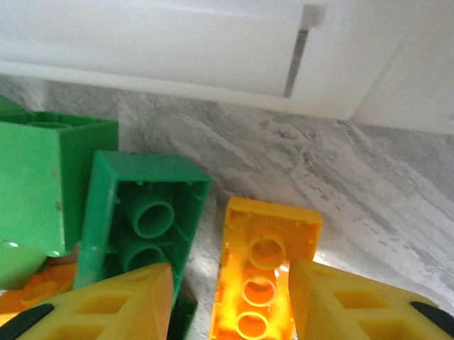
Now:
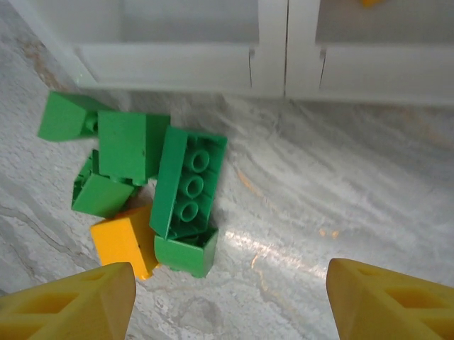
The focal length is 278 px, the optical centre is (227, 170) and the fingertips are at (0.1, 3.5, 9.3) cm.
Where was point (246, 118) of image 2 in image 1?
[253, 136]
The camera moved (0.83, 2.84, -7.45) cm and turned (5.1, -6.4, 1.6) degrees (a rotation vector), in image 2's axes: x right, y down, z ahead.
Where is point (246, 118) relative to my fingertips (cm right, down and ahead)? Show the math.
Same point in image 1: (253, 136)
Lens distortion: small
Without the rotation = (253, 136) rotated by (-5.1, 6.4, -1.6) degrees = (284, 159)
Shift in y = 159 − 118 = 41 px
Pixels from centre = 159 − 170 = -11 px
Depth = (focal length × move down − pixels from centre × move ahead) / shift = (278 × 2.84 − (-11) × (-7.45)) / 41 = (789.52 − 81.95) / 41 = 707.57 / 41 = 17.3 cm
Right of the camera = (x − centre x) × depth / focal length = (246 − 227) × 17.3 / 278 = 1.2 cm
Down from the camera = (y − centre y) × depth / focal length = (118 − 170) × 17.3 / 278 = -3.2 cm
Offset = (right, down, depth) − fingertips = (1.2, -3.2, 17.3) − (0.1, 3.5, 9.3) = (1.1, -6.7, 8.0) cm
If I closed now, would that point be between the fingertips? no
